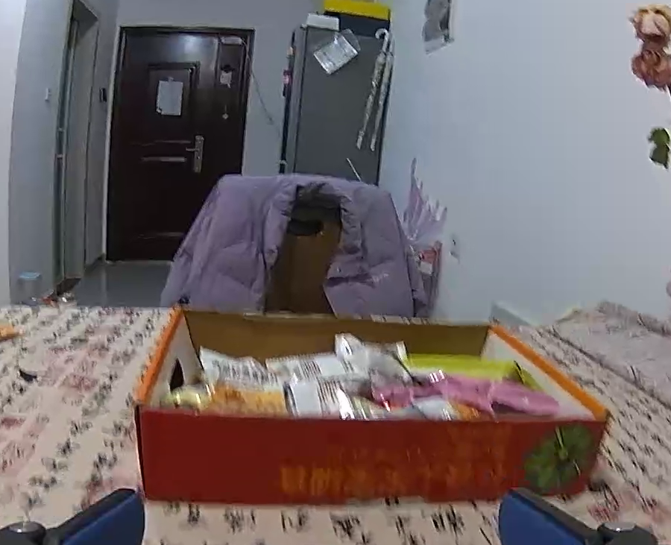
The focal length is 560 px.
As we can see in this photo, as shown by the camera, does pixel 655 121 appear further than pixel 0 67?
No

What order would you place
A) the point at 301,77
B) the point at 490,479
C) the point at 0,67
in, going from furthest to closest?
the point at 301,77 → the point at 0,67 → the point at 490,479

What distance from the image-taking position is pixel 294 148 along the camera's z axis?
10.372 ft

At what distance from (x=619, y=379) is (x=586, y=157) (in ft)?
2.73

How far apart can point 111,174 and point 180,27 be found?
1415 millimetres

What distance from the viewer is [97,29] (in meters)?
3.74

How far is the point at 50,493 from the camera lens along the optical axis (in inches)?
12.16

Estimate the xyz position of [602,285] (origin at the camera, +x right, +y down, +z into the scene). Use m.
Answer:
(0.635, 0.013, 1.223)

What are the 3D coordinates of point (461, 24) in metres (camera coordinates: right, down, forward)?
(0.517, -1.039, 2.114)

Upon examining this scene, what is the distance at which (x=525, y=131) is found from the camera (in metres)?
1.62

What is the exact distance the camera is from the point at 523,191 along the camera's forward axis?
64.44 inches

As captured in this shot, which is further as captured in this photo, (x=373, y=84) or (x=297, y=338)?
(x=373, y=84)

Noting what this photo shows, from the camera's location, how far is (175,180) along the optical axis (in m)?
4.66

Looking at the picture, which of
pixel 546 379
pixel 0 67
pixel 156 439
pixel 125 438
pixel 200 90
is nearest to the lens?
pixel 156 439

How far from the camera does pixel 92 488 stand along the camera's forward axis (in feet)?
1.06

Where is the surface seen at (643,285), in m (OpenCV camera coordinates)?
(0.664, 0.007, 1.076)

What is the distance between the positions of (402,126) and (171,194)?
2.51m

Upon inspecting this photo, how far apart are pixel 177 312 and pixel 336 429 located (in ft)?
0.77

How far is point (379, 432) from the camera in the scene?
0.33 meters

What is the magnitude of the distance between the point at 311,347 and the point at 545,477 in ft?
0.87

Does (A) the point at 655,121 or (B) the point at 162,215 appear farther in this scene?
(B) the point at 162,215

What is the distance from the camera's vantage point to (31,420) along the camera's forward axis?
40.1 cm

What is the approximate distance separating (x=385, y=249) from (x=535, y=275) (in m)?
0.49
